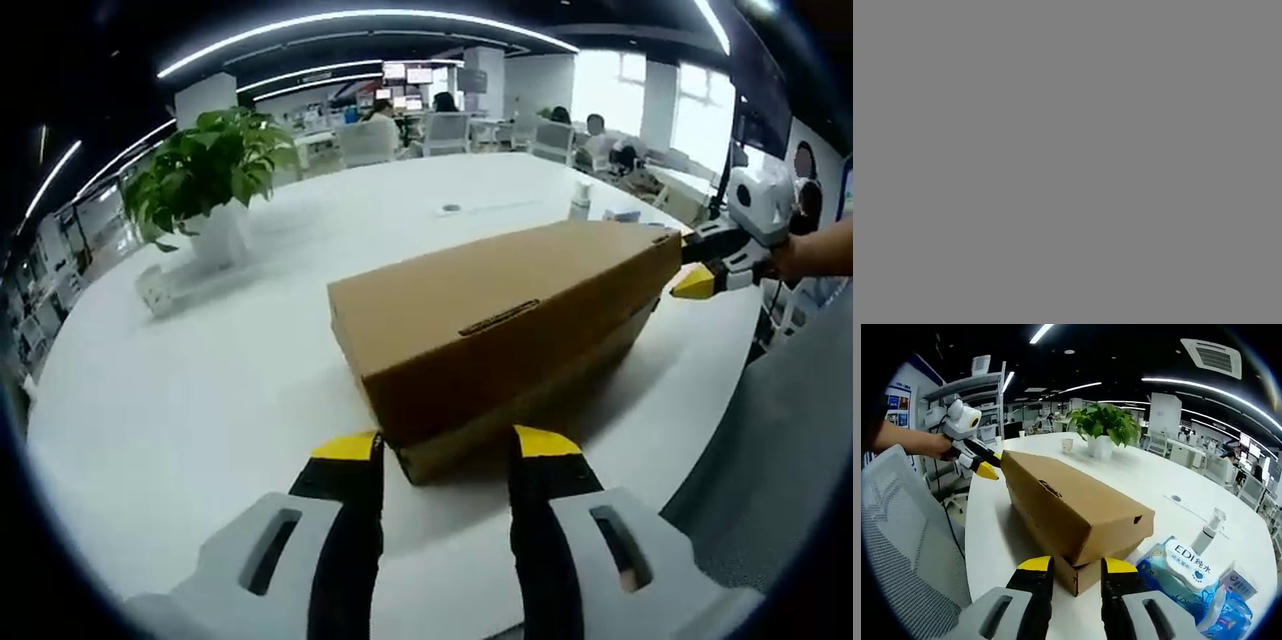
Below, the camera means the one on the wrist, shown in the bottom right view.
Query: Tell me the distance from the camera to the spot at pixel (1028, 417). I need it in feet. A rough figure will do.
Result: about 20 feet
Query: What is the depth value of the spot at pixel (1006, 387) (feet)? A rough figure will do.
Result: about 14 feet
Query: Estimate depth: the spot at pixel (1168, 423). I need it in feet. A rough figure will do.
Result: about 13 feet
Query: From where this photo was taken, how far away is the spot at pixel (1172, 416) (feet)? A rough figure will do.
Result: about 13 feet
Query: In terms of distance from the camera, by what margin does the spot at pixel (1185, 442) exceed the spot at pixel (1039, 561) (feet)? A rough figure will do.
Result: about 12 feet
